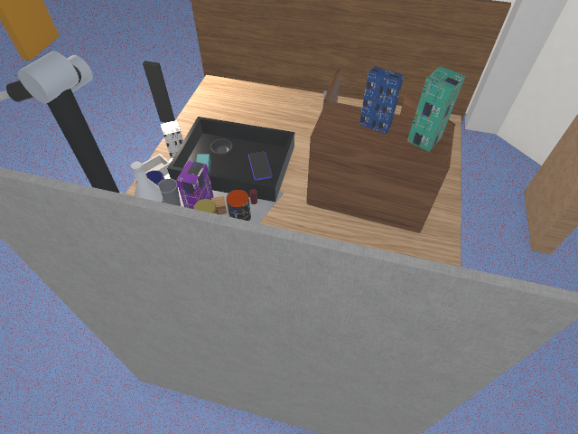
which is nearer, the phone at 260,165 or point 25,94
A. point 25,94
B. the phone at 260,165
A
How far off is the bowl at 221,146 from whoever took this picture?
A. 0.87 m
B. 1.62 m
B
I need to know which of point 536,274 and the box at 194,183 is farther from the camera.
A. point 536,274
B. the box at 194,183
A
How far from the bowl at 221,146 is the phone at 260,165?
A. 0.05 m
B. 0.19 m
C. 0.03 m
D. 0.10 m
B
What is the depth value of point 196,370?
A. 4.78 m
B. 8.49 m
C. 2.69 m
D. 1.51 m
D
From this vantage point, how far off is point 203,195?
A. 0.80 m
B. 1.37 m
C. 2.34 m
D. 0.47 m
B
